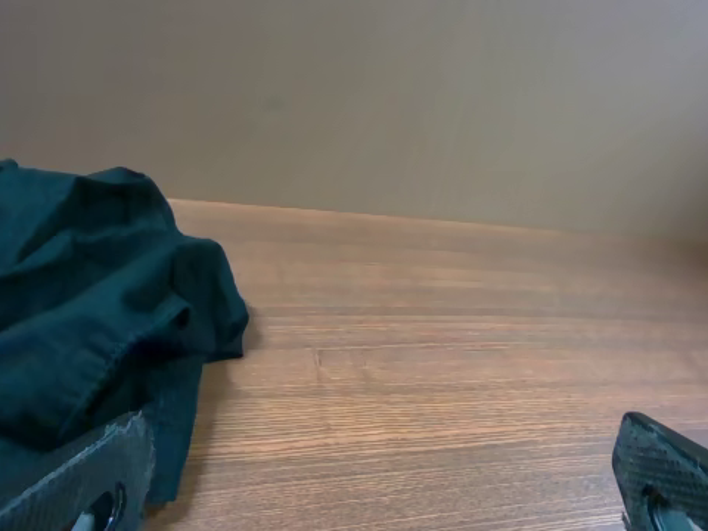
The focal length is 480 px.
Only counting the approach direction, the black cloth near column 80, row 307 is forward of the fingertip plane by 5.6 in.
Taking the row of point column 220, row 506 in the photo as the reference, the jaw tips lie above it.
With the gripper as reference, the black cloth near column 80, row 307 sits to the left.
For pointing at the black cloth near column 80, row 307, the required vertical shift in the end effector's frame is down.
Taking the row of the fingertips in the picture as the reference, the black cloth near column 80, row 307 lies above it.
